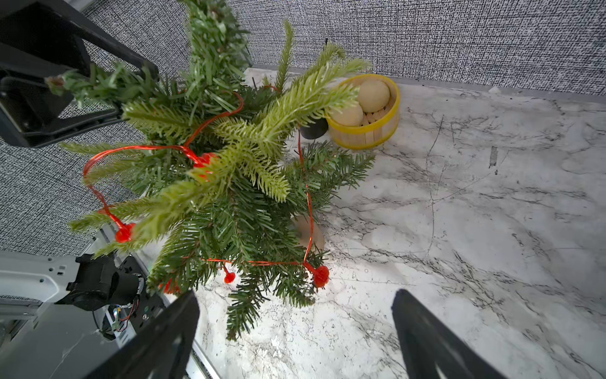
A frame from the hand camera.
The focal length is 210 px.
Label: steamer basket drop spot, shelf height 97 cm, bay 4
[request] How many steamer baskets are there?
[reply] There is one steamer basket.
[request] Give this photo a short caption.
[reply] Evergreen branches with red trim over a table
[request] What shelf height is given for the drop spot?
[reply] 97 cm
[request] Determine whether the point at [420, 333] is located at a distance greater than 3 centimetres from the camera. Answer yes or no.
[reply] yes
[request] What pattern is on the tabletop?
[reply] White marble with grey veins
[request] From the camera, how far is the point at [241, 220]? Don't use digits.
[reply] nineteen centimetres
